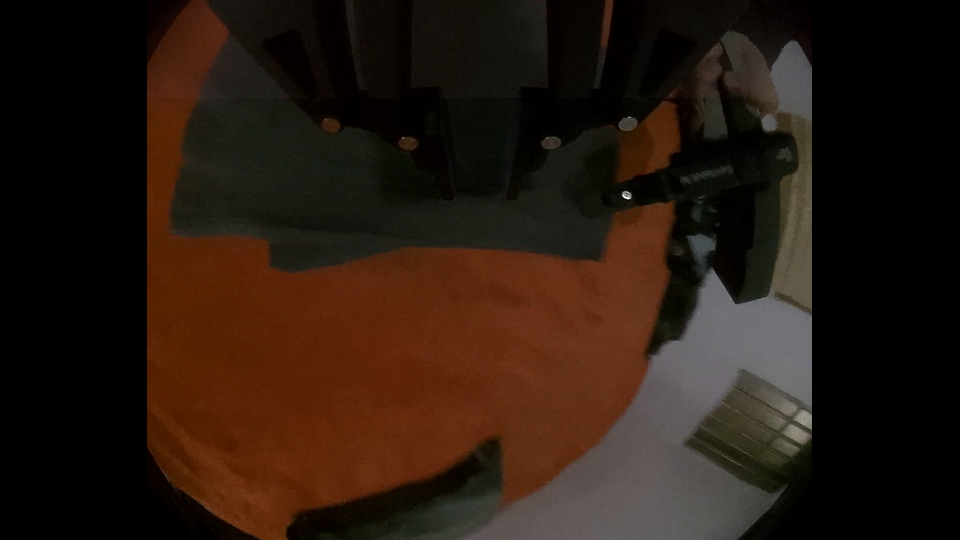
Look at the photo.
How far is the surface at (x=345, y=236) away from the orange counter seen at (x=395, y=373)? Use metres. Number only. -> 0.132
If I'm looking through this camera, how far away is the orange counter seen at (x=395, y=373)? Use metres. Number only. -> 0.210
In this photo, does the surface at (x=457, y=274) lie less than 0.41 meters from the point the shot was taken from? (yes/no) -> Yes
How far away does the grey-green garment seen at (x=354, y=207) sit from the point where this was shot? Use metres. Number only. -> 0.159
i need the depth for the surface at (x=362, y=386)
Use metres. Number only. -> 0.194
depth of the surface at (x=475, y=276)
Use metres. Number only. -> 0.234
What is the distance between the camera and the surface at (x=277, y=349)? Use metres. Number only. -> 0.144
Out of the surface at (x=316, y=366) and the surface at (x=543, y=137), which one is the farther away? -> surface at (x=316, y=366)
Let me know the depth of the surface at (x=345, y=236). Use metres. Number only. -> 0.160
